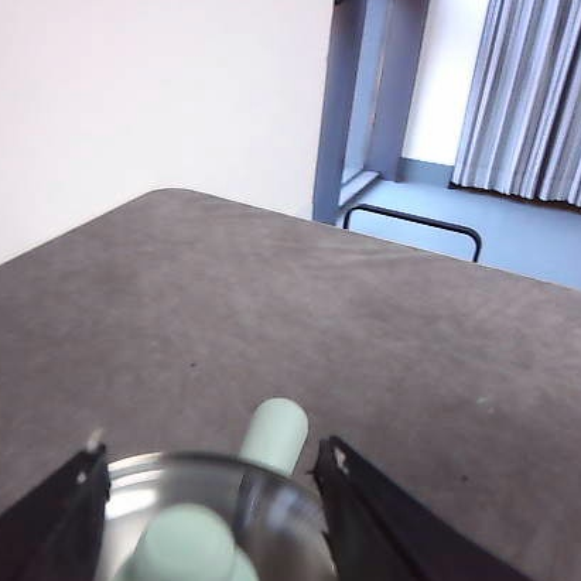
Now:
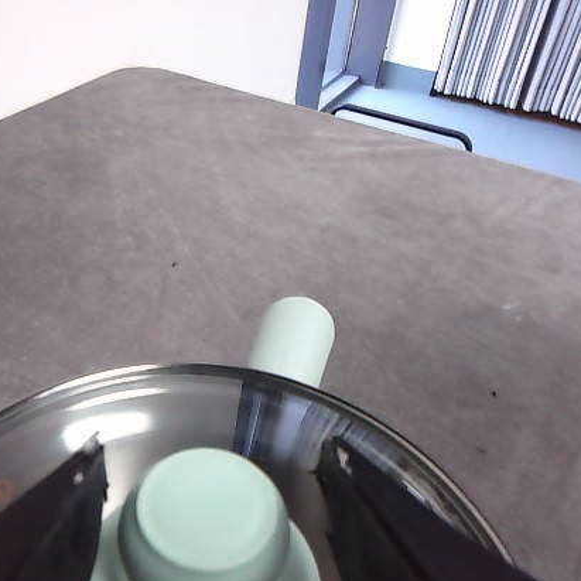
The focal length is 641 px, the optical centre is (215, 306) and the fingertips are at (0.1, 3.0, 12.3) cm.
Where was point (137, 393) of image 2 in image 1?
[151, 476]
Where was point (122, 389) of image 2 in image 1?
[145, 472]
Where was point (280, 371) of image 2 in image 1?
[261, 461]
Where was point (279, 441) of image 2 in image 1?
[270, 516]
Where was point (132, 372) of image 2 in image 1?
[147, 459]
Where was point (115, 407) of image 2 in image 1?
[140, 485]
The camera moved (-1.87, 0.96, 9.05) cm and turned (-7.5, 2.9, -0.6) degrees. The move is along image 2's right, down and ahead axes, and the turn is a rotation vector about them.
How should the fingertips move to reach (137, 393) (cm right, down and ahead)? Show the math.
Match in image 1: (151, 476)
Lens distortion: small, but the parallax is too slight for a reliable depth
Estimated depth ≈ 19.5 cm
Right of the camera = (x - centre x) · depth / focal length = (137 - 215) · 19.5 / 641 = -2.4 cm
Down from the camera = (y - centre y) · depth / focal length = (393 - 306) · 19.5 / 641 = 2.6 cm
Offset = (right, down, depth) - fingertips = (-2.4, 2.6, 19.5) - (0.1, 3.0, 12.3) = (-2.5, -0.4, 7.2) cm
Is that point where the fingertips would close? no
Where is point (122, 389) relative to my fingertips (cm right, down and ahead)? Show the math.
Match in image 1: (145, 472)
Lens distortion: small
Corrected for the turn = (145, 472) rotated by (7.5, -2.9, 0.6) degrees = (113, 385)
Disparity in x = 113 - 122 = -9 px, too small to triangulate
Estimated depth ≈ 19.5 cm
Right of the camera = (x - centre x) · depth / focal length = (122 - 215) · 19.5 / 641 = -2.8 cm
Down from the camera = (y - centre y) · depth / focal length = (389 - 306) · 19.5 / 641 = 2.5 cm
Offset = (right, down, depth) - fingertips = (-2.8, 2.5, 19.5) - (0.1, 3.0, 12.3) = (-2.9, -0.5, 7.2) cm
Is that point where the fingertips would close? no
